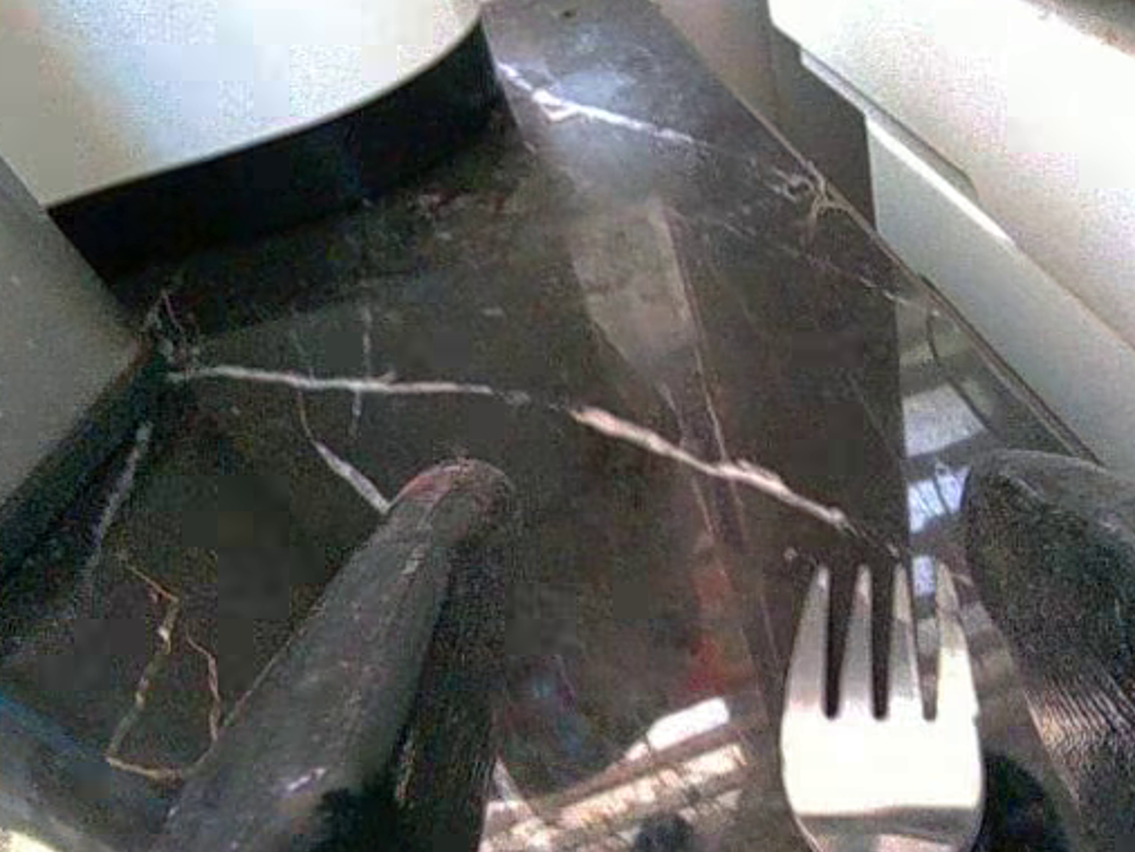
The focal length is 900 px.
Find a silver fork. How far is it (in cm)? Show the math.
Location: (884, 788)
Edges: (784, 773), (981, 770)
Span in the image = sqrt((981 - 784)^2 + (773 - 770)^2) = 197 px
Physical span: about 2.5 cm
Depth = focal length * physical span / span in the image = 900 * 2.5 / 197 = 11.4 cm
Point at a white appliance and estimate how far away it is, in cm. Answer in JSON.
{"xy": [1124, 180], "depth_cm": 19.1}
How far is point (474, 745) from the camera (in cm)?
7.6
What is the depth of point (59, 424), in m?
0.224
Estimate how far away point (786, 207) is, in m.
0.236
